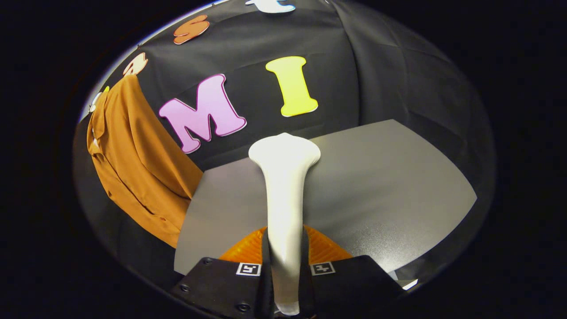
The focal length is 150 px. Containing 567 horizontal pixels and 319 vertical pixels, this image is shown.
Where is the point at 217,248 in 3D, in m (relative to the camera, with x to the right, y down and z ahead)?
(-0.088, 0.121, 0.138)

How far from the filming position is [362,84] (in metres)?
0.48

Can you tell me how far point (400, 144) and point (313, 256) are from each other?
0.23m

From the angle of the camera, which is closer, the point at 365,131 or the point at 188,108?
the point at 365,131

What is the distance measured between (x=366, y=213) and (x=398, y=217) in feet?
0.13

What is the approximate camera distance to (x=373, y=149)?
200 millimetres

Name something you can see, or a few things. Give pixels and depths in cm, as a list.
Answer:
- grey matte desk [390, 185]: 14.2 cm

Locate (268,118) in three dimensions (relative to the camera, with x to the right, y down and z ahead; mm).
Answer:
(-80, -227, 580)

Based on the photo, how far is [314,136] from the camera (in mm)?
667

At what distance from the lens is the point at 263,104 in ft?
1.76

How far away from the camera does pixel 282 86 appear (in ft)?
1.63

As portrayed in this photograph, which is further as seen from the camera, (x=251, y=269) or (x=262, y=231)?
(x=262, y=231)

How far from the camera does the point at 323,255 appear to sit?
79 mm

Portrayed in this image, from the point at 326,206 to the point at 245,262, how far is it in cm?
11.2

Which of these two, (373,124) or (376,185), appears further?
(373,124)

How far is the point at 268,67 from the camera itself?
43.2cm

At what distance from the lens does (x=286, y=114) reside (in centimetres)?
57.7

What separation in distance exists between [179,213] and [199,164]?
0.54 m
